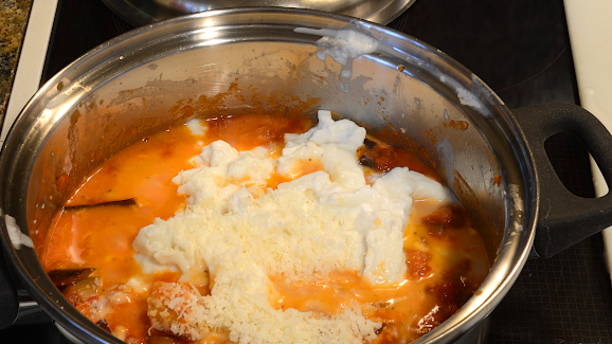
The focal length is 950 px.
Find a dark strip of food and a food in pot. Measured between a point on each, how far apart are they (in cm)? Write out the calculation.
Dark strip of food: at (104, 204), depth ≈ 50.2 cm
Food in pot: at (265, 245), depth ≈ 47.0 cm
Offset across the image ≈ 8.7 cm
Depth offset = 50.2 − 47.0 = 3.2 cm
Total distance = √(offset across the image² + depth offset²) = √(8.7² + 3.2²) = 9.3 cm
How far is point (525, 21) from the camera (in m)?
0.59
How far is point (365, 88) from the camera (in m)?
0.51
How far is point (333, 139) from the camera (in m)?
0.52
